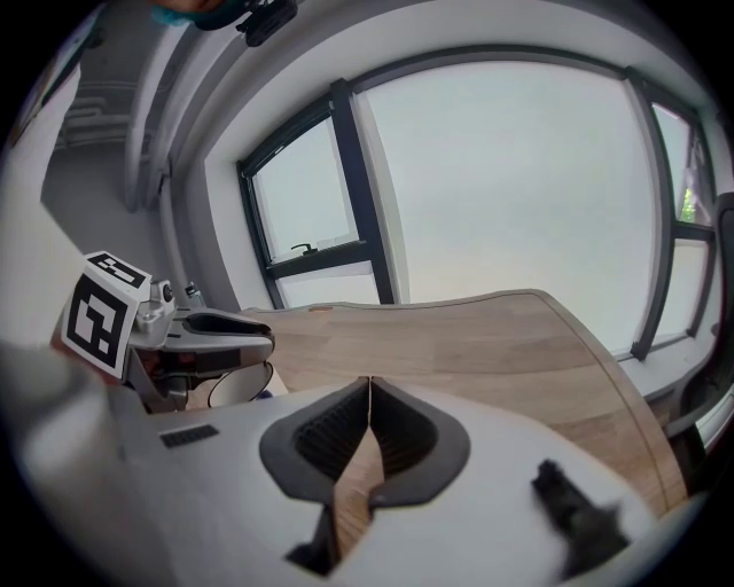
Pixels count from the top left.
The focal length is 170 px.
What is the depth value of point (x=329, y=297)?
Roughly 43.7 in from the viewpoint.
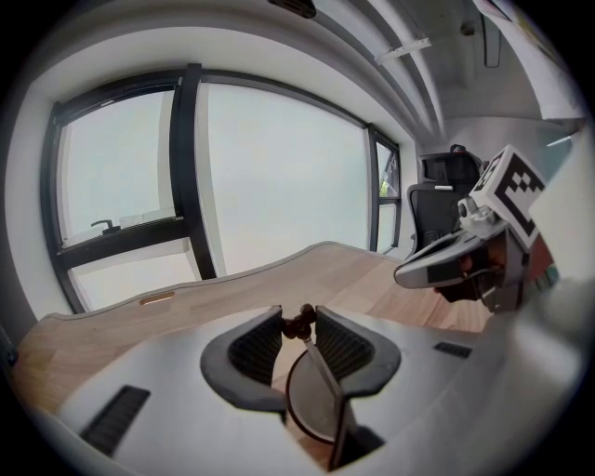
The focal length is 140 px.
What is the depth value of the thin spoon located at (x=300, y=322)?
Roughly 3.8 in from the viewpoint.
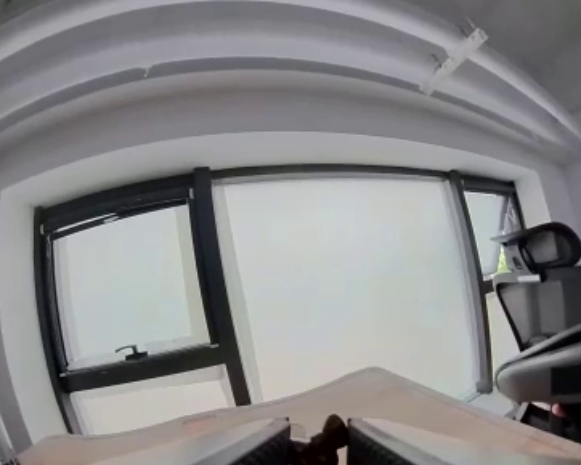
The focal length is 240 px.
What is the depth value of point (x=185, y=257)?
Roughly 46.4 in from the viewpoint.
